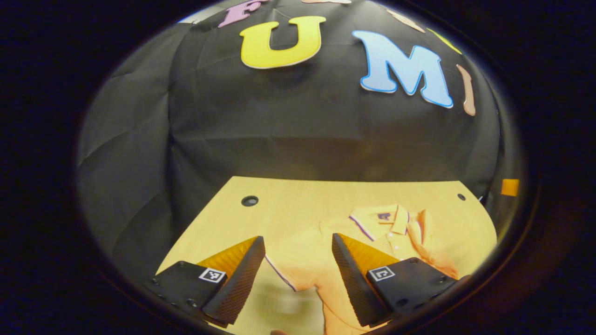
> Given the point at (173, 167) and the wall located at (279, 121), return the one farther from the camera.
point at (173, 167)
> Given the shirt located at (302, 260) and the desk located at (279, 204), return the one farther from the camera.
desk
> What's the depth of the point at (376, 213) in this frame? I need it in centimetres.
37.3
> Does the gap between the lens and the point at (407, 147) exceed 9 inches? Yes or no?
Yes
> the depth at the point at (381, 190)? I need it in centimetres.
48.5
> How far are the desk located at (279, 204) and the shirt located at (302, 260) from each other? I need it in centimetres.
21.5
